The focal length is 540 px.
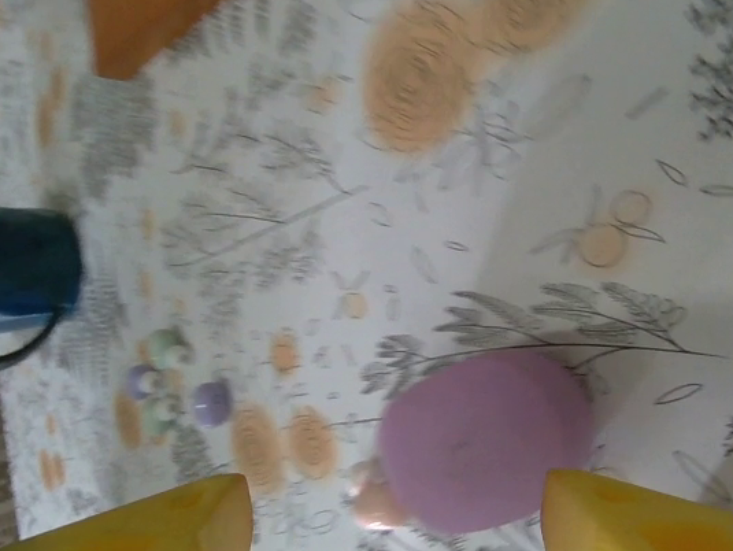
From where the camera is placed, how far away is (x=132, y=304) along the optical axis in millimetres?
328

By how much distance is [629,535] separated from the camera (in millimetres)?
65

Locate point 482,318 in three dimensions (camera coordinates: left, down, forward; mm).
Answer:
(-34, 13, 154)

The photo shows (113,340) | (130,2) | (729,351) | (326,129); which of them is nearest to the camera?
(729,351)

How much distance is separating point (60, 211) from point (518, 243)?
378mm

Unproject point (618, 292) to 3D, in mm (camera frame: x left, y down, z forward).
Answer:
(-61, 4, 126)

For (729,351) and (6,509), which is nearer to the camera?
(729,351)

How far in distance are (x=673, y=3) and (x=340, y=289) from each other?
12.9 centimetres

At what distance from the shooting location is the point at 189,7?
23.9 centimetres

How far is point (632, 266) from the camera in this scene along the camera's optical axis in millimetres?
123

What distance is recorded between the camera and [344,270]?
19.4 cm

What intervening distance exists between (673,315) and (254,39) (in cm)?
18.8

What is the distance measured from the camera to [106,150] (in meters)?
0.339

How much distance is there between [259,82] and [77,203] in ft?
0.739

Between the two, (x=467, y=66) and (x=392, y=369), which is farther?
(x=392, y=369)

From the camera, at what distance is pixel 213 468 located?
0.272 metres

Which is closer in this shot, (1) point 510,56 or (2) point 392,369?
(1) point 510,56

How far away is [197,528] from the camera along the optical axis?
71 mm

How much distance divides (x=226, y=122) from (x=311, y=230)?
0.074m

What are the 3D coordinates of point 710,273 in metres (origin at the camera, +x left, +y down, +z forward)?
(-0.075, 0.000, 0.112)

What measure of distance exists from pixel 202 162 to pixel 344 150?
0.325 ft

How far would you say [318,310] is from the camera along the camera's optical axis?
0.205 m

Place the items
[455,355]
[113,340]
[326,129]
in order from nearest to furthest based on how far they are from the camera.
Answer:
1. [455,355]
2. [326,129]
3. [113,340]
